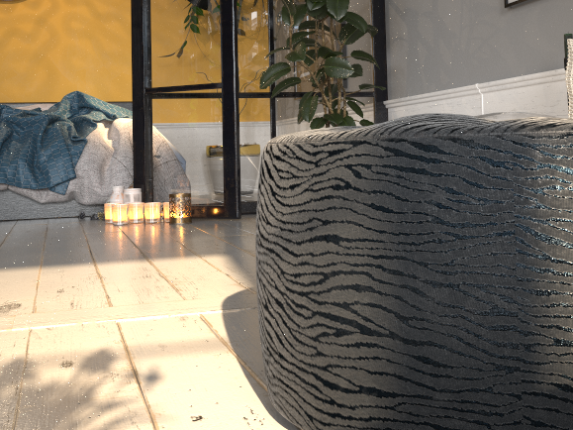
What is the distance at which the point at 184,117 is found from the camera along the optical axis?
4.43 metres

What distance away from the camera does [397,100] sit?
4.68 metres

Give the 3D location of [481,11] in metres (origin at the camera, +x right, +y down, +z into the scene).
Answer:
(0.85, -0.89, 3.72)

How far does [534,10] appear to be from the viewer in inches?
129

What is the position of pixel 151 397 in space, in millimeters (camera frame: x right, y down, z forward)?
(-174, 236, 1218)

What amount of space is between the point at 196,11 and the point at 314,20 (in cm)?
74

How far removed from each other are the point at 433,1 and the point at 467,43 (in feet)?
1.45

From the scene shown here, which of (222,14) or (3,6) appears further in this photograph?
(3,6)

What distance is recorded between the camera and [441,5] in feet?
13.5

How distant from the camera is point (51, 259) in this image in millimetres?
2960

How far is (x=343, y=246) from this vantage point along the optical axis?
88 cm

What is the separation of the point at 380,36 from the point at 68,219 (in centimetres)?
197

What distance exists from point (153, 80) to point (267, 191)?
11.8 feet

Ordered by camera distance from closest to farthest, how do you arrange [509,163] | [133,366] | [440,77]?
[509,163] < [133,366] < [440,77]

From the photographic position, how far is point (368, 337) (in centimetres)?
87

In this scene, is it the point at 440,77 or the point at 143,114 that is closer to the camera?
the point at 440,77

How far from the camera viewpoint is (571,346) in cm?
78

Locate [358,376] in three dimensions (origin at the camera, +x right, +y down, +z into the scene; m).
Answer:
(0.07, 0.16, 0.88)

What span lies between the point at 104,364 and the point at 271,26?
3.52m

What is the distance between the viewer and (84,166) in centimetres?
487

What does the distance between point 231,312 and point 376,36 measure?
10.9 ft

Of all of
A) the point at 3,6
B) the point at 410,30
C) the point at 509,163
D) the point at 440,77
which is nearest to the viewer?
the point at 509,163
